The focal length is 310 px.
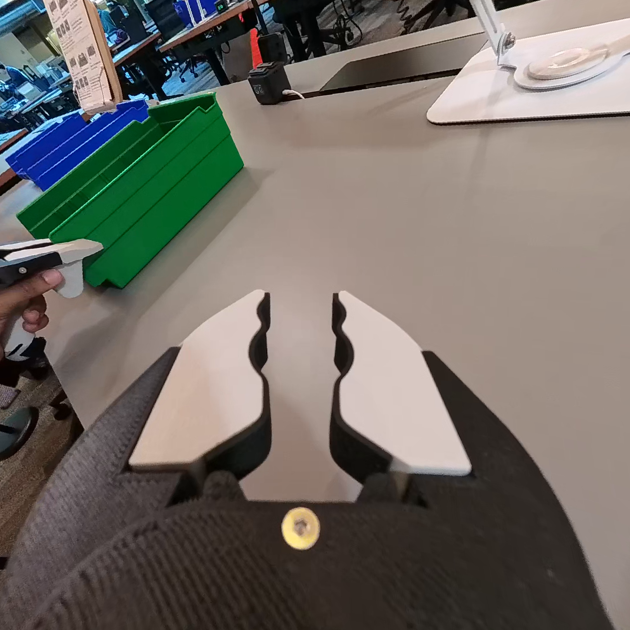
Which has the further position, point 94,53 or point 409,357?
point 94,53

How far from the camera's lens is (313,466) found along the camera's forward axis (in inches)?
7.55

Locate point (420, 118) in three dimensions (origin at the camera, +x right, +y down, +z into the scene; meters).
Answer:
(0.126, -0.236, 0.378)

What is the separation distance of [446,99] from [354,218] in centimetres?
20.6

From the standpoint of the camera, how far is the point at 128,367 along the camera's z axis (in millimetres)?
311

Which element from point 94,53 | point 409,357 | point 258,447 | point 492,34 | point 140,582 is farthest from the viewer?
point 94,53

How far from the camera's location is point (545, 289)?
20.4cm

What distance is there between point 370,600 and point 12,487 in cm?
189.8

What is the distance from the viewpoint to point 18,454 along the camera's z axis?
1.37 meters

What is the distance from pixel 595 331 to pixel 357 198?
231 mm

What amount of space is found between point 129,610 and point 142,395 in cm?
4.5

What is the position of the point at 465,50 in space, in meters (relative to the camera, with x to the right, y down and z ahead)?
(0.207, -0.367, 0.438)

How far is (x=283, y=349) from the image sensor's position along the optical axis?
0.25 meters

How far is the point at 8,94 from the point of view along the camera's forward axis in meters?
4.10

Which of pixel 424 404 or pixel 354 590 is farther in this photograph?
pixel 424 404

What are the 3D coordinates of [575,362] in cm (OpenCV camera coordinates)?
(14.1, 2.6, 17.6)

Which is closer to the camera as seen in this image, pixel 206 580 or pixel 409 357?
pixel 206 580

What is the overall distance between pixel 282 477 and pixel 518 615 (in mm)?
170

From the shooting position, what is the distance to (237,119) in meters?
0.64

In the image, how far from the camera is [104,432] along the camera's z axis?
0.07 metres

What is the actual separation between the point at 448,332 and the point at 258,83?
0.63m

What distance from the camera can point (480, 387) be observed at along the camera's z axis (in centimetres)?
18.5

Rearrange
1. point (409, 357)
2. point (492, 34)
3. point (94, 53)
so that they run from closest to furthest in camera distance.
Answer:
point (409, 357)
point (492, 34)
point (94, 53)
